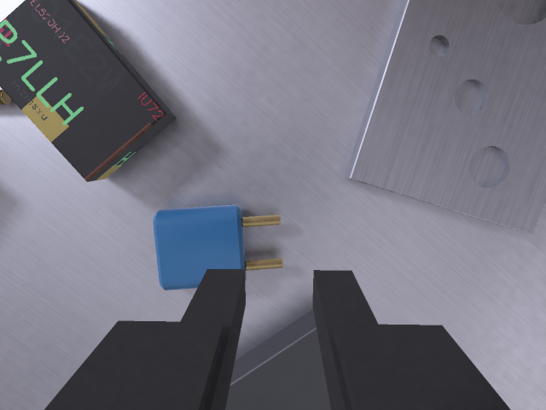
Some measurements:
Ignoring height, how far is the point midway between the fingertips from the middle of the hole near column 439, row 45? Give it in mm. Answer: Roughly 107 millimeters.
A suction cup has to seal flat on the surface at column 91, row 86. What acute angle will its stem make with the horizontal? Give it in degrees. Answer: Roughly 90 degrees.
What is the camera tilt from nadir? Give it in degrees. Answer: Roughly 8 degrees.
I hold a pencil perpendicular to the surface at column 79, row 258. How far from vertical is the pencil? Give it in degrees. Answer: Roughly 0 degrees.
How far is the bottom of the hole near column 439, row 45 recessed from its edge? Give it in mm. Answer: Roughly 4 millimeters.
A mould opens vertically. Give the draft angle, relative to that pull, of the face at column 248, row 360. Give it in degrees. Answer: Roughly 0 degrees.
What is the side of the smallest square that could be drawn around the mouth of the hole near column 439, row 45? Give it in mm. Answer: Roughly 8 millimeters.
